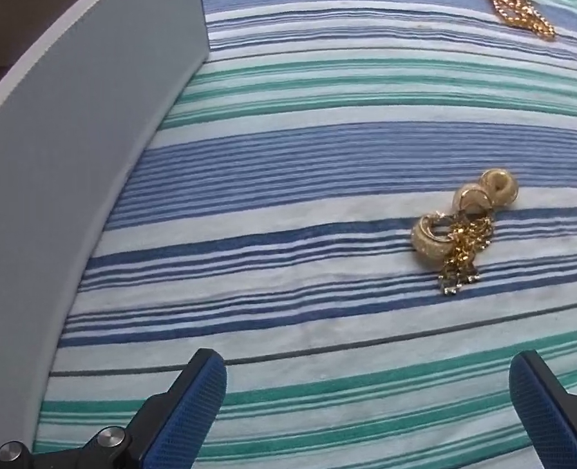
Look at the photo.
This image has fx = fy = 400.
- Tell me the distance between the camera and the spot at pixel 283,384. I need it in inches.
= 6.2
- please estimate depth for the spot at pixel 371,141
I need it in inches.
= 8.6
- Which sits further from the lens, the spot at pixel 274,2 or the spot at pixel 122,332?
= spot at pixel 274,2
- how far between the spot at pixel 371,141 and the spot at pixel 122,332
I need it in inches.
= 6.5
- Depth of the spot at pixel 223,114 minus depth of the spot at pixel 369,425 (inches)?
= 3.4
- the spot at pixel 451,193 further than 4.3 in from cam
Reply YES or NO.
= YES
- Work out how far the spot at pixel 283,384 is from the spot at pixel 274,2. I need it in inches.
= 11.7
